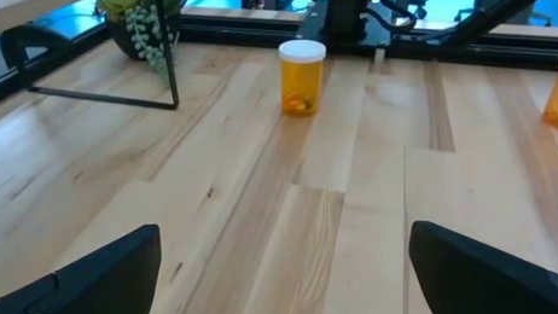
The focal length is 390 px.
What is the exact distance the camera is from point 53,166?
0.332 meters

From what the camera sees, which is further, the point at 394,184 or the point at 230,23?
the point at 230,23

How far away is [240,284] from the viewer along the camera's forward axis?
0.237 metres

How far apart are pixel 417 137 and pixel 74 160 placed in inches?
12.52

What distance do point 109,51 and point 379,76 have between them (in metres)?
0.382

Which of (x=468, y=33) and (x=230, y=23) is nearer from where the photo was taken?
(x=468, y=33)

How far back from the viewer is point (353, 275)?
24.5 cm

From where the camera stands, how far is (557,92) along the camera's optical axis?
1.284ft

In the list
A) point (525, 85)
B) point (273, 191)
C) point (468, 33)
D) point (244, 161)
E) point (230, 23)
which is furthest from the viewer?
point (230, 23)

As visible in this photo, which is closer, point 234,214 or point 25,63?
point 234,214

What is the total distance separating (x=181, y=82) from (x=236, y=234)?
26.8 centimetres

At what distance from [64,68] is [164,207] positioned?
1.101 ft

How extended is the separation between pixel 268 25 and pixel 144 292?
559 mm

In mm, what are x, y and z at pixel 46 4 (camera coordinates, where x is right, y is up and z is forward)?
(-148, 97, 240)

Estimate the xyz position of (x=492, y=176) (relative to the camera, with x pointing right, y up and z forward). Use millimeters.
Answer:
(173, -17, 331)

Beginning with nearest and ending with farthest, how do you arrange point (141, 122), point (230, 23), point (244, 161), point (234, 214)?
point (234, 214)
point (244, 161)
point (141, 122)
point (230, 23)

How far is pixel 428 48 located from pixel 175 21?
13.14 inches

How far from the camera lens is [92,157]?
0.343 metres

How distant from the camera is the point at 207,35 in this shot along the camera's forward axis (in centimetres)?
58.5

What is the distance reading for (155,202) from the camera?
0.296 metres

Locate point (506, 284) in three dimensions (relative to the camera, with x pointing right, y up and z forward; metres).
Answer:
(0.042, -0.023, 0.074)

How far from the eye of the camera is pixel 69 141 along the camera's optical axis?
0.364 m

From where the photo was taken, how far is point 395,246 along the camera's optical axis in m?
0.266
